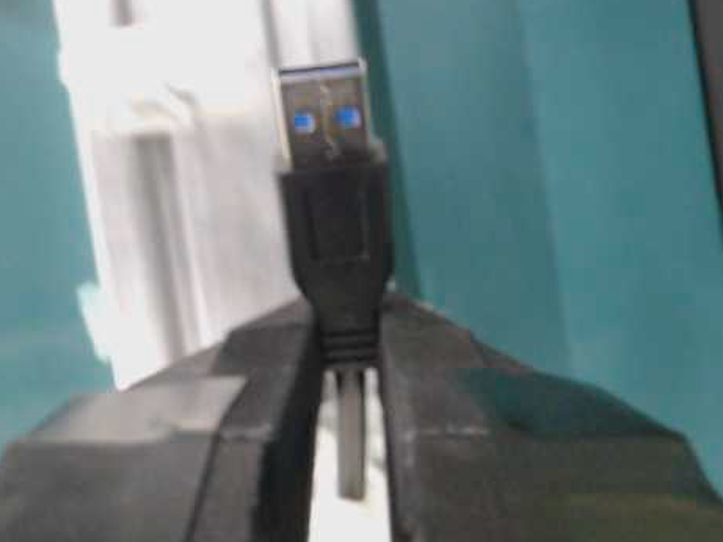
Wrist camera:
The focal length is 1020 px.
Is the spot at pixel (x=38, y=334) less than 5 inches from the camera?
nope
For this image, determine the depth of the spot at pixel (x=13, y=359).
about 9.0 inches
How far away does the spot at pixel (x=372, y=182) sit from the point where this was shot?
about 5.7 inches
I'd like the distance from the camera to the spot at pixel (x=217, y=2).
about 8.4 inches
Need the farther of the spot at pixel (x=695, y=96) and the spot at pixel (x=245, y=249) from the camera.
the spot at pixel (x=695, y=96)
